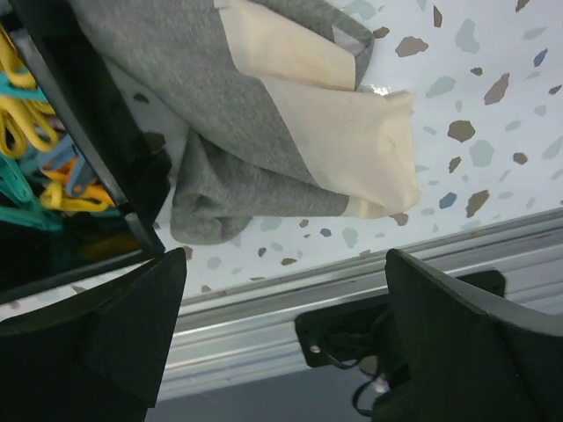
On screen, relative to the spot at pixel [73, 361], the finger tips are higher.
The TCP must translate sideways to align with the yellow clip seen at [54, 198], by 0.138 m left.
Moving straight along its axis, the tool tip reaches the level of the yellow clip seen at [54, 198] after 0.056 m.
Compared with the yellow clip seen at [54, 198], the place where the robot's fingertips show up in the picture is lower.
